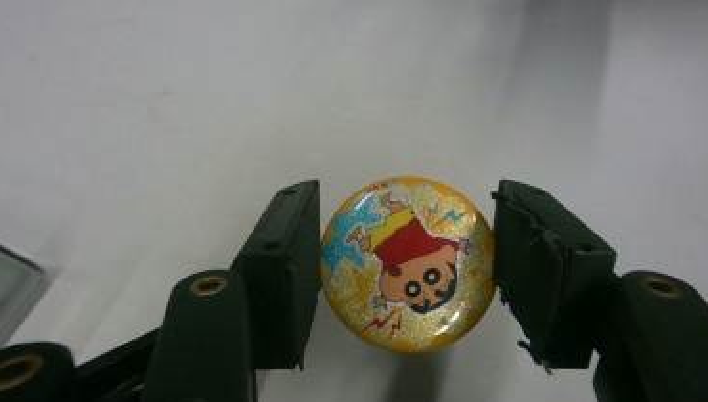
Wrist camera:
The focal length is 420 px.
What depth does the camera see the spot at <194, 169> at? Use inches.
roughly 6.6 inches
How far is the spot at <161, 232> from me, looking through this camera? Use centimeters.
roughly 15.4 centimeters
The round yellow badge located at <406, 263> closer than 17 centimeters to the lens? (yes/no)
yes
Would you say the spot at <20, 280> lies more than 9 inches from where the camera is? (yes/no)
no
